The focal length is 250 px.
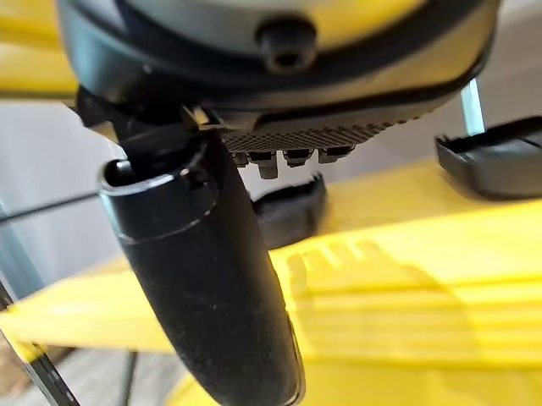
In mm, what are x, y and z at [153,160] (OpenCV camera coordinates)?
(-29, -13, 64)

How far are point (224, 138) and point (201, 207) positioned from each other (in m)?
0.022

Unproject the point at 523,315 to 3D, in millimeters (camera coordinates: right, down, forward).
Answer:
(144, 60, 144)

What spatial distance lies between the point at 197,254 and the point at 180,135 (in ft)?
0.098

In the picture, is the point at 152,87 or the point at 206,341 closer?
the point at 152,87

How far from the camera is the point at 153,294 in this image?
2.84 inches

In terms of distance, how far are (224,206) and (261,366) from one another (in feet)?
0.186

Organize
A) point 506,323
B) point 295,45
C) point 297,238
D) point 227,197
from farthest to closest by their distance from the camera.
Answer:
point 297,238
point 506,323
point 227,197
point 295,45

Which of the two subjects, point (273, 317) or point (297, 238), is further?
point (297, 238)

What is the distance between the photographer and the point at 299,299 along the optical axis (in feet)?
0.677

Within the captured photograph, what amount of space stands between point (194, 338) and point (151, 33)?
0.253 ft

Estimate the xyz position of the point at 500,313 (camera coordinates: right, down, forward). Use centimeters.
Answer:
(13.5, 6.0, 14.8)

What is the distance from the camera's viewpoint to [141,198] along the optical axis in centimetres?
6.1

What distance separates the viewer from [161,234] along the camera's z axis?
0.063m

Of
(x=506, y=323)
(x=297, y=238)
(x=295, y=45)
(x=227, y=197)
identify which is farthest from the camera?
(x=297, y=238)

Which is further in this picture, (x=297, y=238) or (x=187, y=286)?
(x=297, y=238)

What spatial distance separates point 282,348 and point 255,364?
11mm

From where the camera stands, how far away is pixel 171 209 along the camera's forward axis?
0.203 feet

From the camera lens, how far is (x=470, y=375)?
187 mm

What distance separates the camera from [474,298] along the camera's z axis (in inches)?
6.14

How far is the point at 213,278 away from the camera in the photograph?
2.77 inches

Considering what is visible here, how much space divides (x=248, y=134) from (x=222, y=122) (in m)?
0.010

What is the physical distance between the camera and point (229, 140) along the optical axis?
7.6 cm
